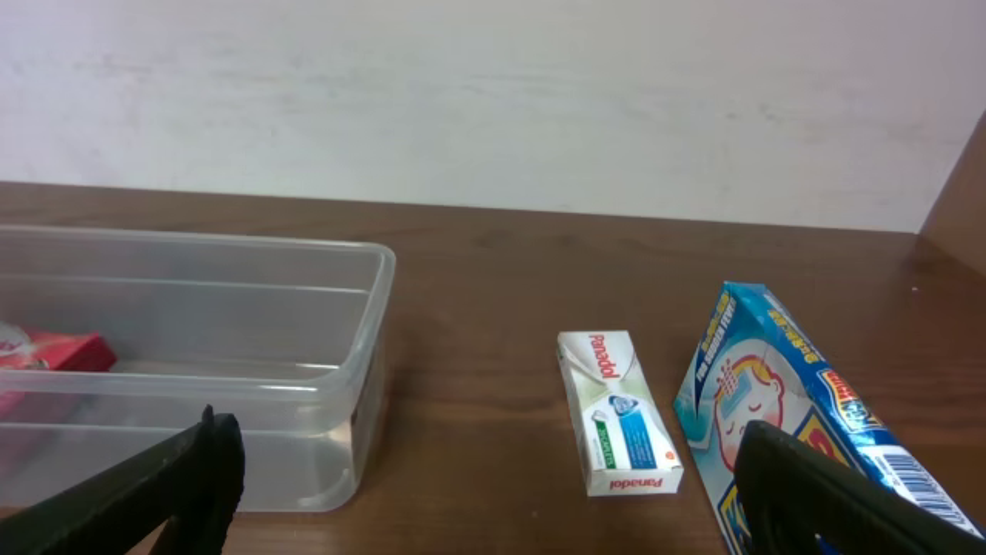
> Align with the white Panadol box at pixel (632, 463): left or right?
Right, I think.
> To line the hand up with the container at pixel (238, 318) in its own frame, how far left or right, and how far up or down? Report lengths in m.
The in-plane displacement from the gripper axis to the container at pixel (238, 318) amounts to 0.171 metres left and 0.095 metres down.
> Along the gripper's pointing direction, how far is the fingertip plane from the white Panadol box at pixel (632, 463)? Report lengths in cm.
Roughly 13.3 centimetres ahead of the tips.
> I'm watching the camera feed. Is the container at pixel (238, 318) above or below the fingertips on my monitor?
In the photo, the container at pixel (238, 318) is above the fingertips.
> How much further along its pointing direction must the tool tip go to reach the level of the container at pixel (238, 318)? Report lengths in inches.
Estimated 8.7 inches.
